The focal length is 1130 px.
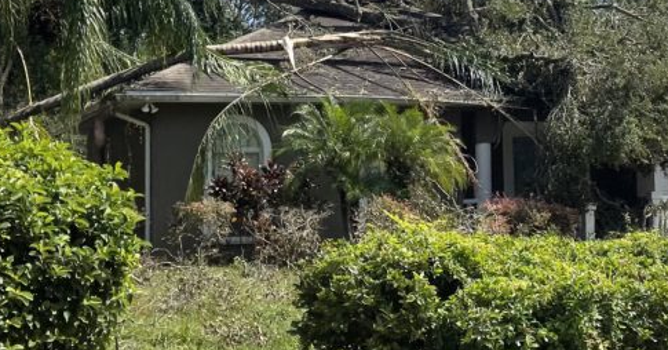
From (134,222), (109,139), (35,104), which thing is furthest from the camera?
(109,139)

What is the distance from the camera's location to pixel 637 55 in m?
16.8

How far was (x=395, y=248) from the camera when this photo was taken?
6.59 meters

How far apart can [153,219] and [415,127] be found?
4322 millimetres

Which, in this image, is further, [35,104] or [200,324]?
[35,104]

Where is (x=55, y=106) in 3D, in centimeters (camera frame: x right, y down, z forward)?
(-327, -82, 1388)

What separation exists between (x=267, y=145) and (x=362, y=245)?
1039 centimetres

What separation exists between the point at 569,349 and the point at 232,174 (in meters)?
9.99

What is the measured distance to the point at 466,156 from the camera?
59.4 ft

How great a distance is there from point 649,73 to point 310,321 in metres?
11.2

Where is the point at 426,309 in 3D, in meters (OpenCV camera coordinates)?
(0.50, 0.72, 6.08)

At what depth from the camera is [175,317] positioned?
10154 millimetres

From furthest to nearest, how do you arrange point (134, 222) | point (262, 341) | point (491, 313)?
1. point (262, 341)
2. point (134, 222)
3. point (491, 313)

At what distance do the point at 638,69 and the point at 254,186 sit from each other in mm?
6106

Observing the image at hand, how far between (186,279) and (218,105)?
19.0ft

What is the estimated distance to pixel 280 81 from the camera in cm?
1576

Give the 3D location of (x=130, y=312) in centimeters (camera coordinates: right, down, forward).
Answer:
(-174, 117, 1010)

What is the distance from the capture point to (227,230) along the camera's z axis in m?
14.9

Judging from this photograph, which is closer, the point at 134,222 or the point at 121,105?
the point at 134,222

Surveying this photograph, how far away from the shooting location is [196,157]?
53.1 feet

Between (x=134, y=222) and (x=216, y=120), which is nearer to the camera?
(x=134, y=222)

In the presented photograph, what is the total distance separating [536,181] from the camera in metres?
18.1

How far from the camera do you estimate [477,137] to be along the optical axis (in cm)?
1861
